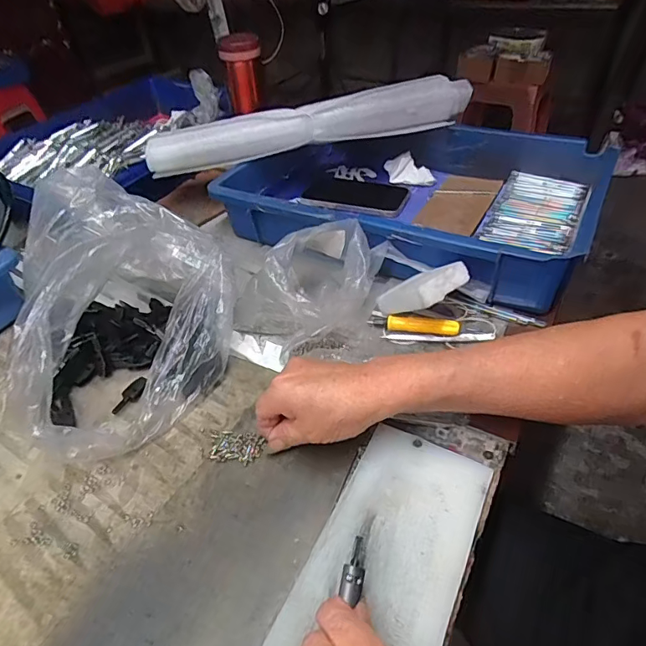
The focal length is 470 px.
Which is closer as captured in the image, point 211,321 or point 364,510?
point 364,510

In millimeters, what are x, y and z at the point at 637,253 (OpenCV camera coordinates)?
(1001, -223, 1483)

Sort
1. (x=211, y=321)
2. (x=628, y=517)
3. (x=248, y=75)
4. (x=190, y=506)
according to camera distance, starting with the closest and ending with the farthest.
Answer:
(x=190, y=506) < (x=211, y=321) < (x=248, y=75) < (x=628, y=517)

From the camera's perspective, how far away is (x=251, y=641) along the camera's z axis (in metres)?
0.28

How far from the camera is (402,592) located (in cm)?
29.0

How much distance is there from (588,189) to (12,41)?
221.5cm

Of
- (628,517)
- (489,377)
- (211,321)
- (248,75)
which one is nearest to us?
(489,377)

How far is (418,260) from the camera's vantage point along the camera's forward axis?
0.49 metres

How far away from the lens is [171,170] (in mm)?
585

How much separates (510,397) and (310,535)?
0.555ft

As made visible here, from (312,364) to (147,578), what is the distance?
183 mm

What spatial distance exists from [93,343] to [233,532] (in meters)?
0.24

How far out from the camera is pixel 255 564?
317mm

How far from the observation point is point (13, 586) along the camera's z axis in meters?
0.32

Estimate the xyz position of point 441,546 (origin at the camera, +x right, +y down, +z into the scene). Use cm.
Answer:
(7.8, 14.8, 30.7)

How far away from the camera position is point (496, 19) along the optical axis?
5.245 ft

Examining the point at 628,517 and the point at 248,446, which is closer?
the point at 248,446

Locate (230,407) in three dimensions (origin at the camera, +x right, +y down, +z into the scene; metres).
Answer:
(-0.083, 0.075, 0.418)

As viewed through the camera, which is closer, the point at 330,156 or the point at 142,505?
the point at 142,505

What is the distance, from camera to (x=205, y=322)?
428mm

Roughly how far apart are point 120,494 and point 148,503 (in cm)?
2.5

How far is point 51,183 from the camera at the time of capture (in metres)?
0.46

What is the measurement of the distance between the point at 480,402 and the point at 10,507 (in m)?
0.36
